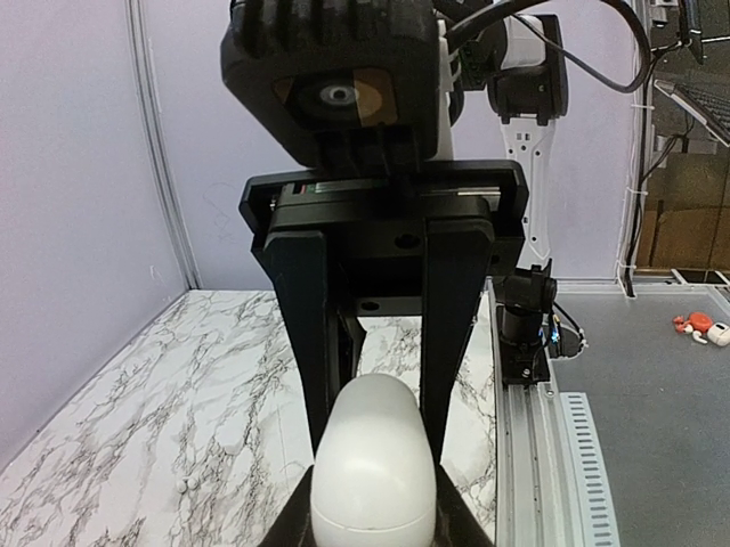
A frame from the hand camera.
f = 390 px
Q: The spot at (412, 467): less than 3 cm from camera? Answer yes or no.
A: No
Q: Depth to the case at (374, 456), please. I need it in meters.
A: 0.070 m
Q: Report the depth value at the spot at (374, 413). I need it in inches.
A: 3.4 in
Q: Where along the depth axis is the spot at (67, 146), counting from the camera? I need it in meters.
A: 0.546 m
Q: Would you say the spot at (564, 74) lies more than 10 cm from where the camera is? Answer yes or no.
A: Yes
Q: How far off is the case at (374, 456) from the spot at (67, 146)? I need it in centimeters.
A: 80.7 cm
